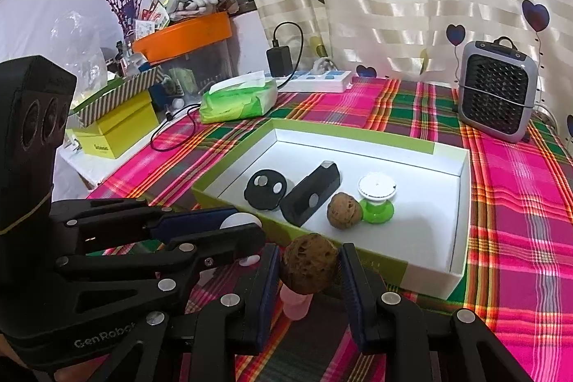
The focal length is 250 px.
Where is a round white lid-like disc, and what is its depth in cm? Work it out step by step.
Location: (375, 185)
Endpoints: (358, 186), (396, 186)
Span in pixels = 396 - 358 = 38 px
True span ~ 3.1 cm
Distance from the camera = focal length * true span / span in pixels = 250 * 3.1 / 38 = 20.4 cm
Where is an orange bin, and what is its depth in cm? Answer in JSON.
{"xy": [180, 39], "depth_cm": 44.3}
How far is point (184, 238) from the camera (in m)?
0.108
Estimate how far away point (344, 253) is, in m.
0.109
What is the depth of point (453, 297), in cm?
14.5
